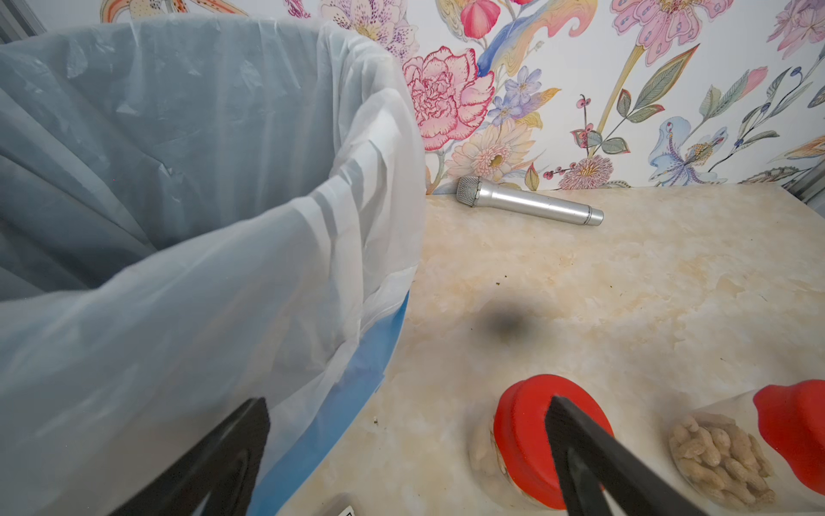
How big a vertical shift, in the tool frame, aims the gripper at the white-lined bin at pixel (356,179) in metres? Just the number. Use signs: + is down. -0.062
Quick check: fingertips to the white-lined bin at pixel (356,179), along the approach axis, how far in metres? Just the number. 0.046
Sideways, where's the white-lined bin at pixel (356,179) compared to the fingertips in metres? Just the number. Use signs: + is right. -0.019
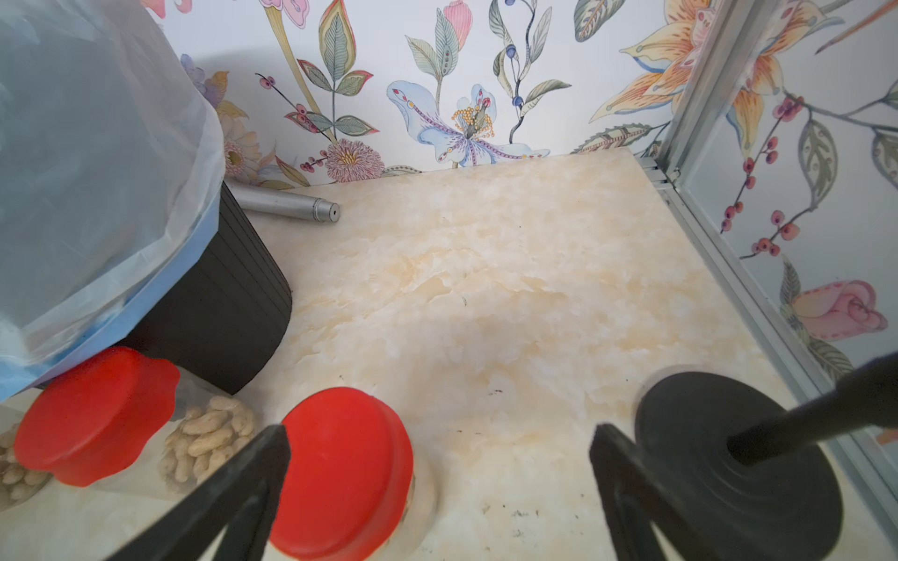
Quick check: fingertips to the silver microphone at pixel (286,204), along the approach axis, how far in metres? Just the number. 0.374
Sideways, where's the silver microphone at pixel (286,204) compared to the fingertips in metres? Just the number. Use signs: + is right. -0.219
